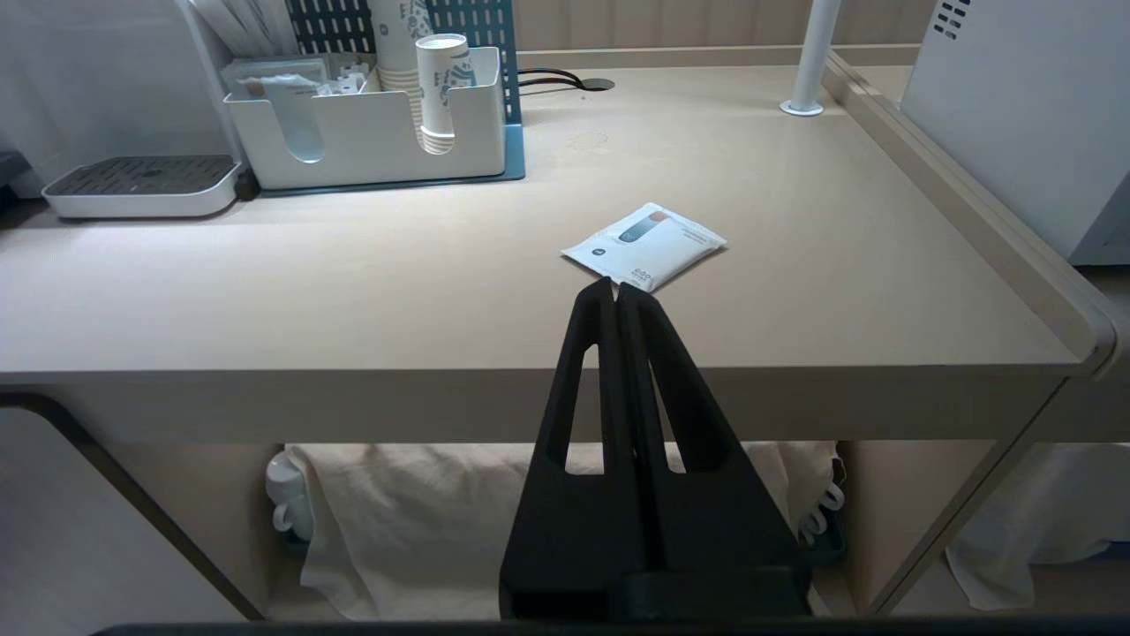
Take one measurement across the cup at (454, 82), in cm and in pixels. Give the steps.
Physical span ≈ 5.9 cm
Edge pixels: (420, 86), (475, 81)
Span in pixels = sqrt((475 - 420)^2 + (86 - 81)^2) = 55 px
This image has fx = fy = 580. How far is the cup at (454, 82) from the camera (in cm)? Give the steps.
Depth = focal length * physical span / span in pixels = 580 * 5.9 / 55 = 62.2 cm
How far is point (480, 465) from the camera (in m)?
0.772
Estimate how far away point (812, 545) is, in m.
0.815
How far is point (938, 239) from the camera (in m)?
0.554
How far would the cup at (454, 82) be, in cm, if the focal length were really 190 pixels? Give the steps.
Depth = focal length * physical span / span in pixels = 190 * 5.9 / 55 = 20.4 cm
